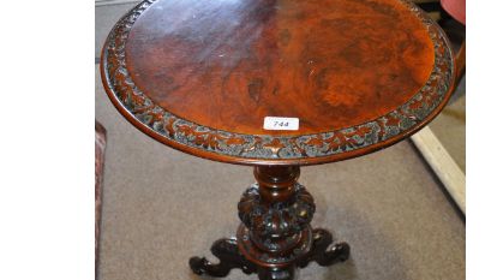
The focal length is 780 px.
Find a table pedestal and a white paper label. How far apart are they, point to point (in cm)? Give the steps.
Table pedestal: at (276, 252), depth ≈ 153.0 cm
White paper label: at (281, 124), depth ≈ 114.6 cm
Gap across the image ≈ 22.5 cm
Depth gap = 153.0 − 114.6 = 38.4 cm
Straight-line distance = √(gap across the image² + depth gap²) = √(22.5² + 38.4²) = 44.5 cm
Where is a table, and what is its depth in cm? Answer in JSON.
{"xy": [277, 100], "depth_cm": 118.1}
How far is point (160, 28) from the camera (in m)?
1.329
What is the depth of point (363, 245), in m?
1.766
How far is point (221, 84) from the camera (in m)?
1.211
